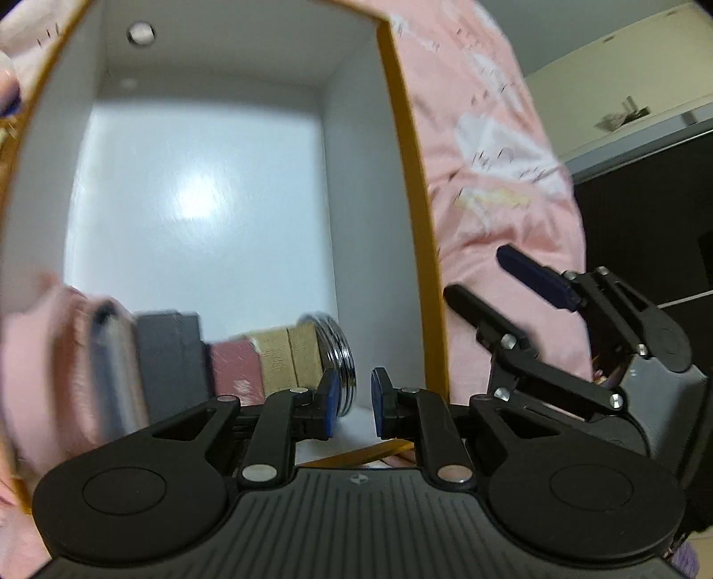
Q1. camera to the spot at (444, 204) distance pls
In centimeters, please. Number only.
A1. 30.6

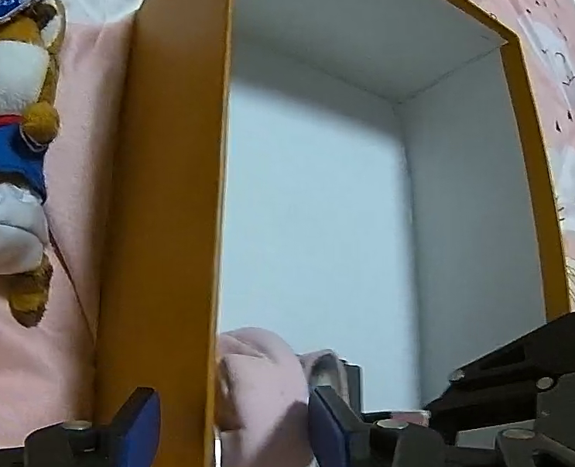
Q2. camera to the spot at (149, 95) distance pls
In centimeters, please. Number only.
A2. 26.5

